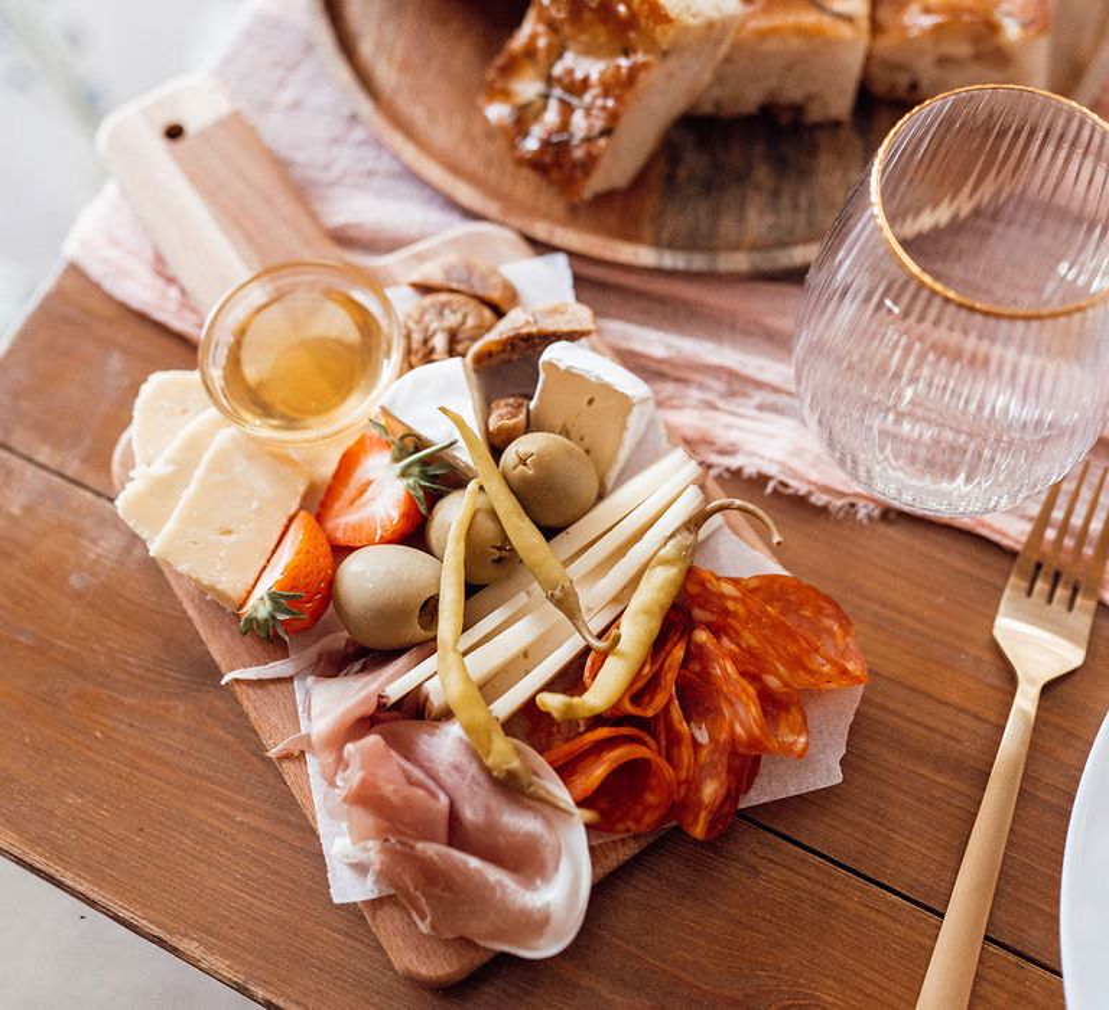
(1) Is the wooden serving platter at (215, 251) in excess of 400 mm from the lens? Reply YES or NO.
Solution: YES
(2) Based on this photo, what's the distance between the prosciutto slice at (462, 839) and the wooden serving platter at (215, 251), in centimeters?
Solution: 23.3 cm
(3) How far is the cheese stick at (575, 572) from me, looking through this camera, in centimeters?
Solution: 54.6 cm
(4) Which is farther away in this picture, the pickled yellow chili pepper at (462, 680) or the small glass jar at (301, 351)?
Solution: the small glass jar
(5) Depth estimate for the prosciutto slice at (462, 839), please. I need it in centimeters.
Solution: 51.4 cm
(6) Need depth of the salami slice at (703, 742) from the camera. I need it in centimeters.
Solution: 52.1 cm
